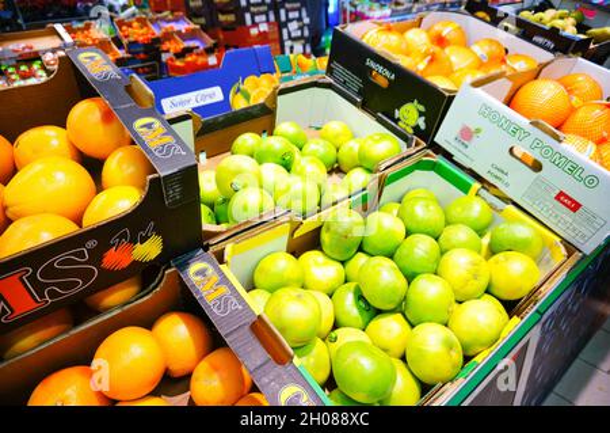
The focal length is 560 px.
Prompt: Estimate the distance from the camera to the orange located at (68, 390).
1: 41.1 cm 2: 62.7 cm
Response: 2: 62.7 cm

